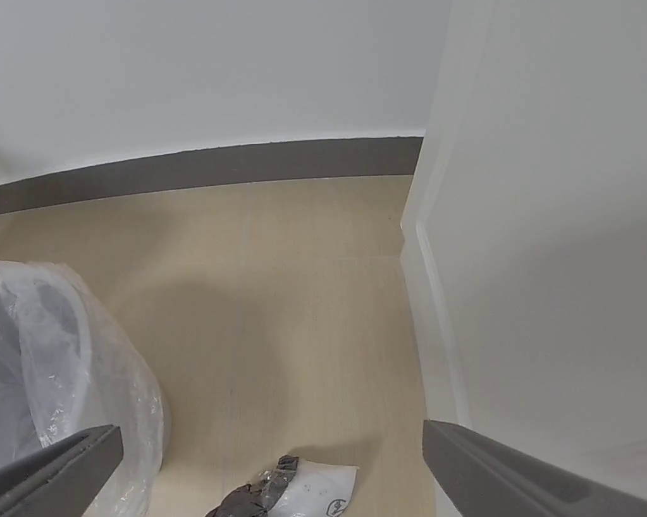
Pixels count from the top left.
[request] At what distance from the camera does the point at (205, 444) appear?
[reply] It's 373 millimetres away.
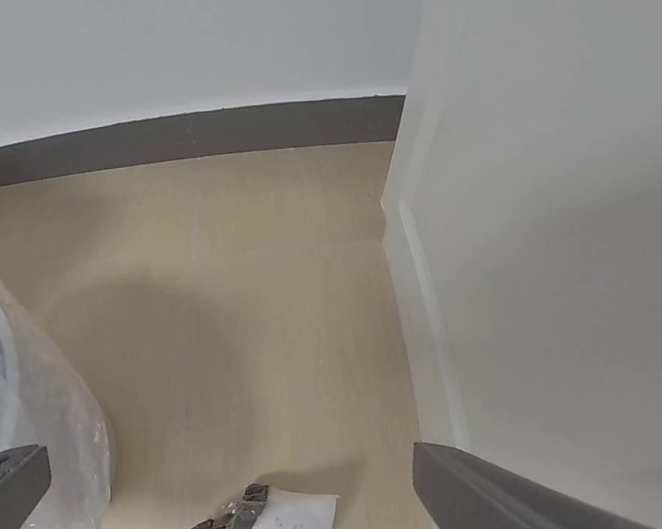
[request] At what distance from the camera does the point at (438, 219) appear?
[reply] It's 324 millimetres away.
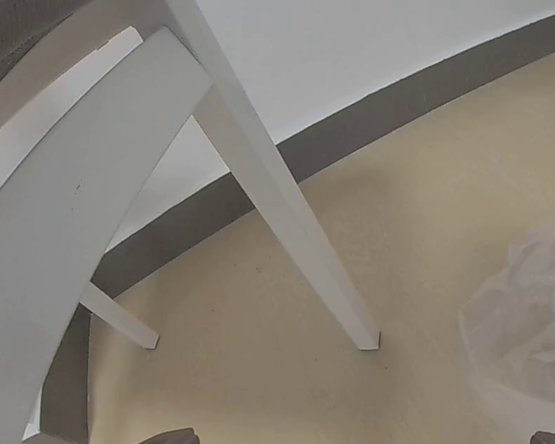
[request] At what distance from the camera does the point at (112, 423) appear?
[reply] It's 518 millimetres away.
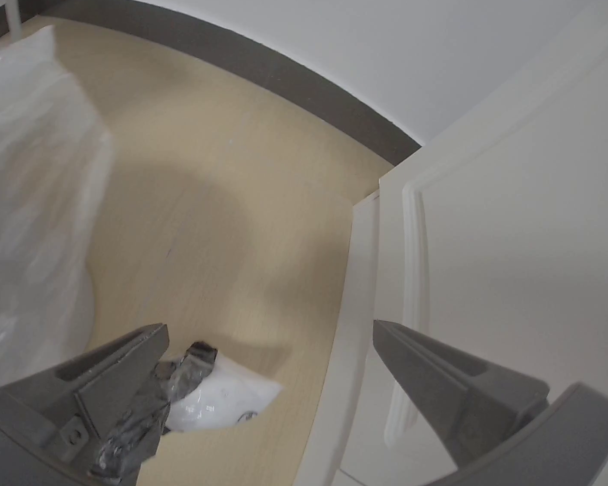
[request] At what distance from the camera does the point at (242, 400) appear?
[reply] It's 177 millimetres away.
